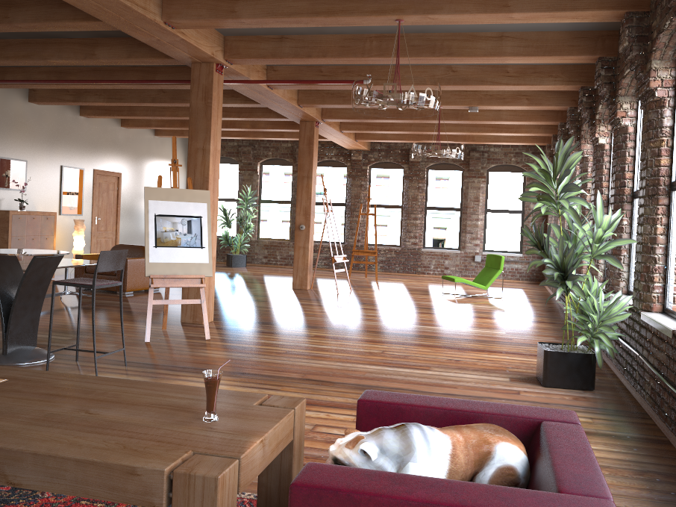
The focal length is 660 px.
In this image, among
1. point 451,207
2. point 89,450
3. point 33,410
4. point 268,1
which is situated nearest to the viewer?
point 89,450

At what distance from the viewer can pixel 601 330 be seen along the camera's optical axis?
5.45m

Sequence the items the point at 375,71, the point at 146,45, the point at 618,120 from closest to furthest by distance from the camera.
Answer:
1. the point at 618,120
2. the point at 146,45
3. the point at 375,71

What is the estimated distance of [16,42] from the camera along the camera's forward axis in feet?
27.3

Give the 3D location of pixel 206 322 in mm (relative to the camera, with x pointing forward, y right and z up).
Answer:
(6977, -1377, -717)

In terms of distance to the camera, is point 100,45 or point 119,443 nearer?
point 119,443

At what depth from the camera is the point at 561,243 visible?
5343 mm

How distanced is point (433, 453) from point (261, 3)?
16.2 feet

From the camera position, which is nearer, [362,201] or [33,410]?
[33,410]

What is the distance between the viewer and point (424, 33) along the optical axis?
7.13 m

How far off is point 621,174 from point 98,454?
19.7 ft

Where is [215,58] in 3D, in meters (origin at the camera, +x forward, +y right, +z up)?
(7.51, -1.40, 2.22)

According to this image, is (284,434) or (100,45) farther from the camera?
(100,45)

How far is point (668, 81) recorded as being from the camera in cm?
513

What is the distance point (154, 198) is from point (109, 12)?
190 centimetres

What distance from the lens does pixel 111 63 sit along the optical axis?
26.9ft

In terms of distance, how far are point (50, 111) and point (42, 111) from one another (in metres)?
0.21

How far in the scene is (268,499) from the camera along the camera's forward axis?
2717 millimetres

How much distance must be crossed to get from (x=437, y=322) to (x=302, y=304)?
228 cm

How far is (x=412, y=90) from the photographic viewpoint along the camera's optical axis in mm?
5513

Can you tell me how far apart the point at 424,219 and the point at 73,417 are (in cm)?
1453

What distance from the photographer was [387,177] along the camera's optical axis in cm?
1678

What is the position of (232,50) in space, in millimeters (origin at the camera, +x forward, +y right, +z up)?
(7652, -1228, 2362)
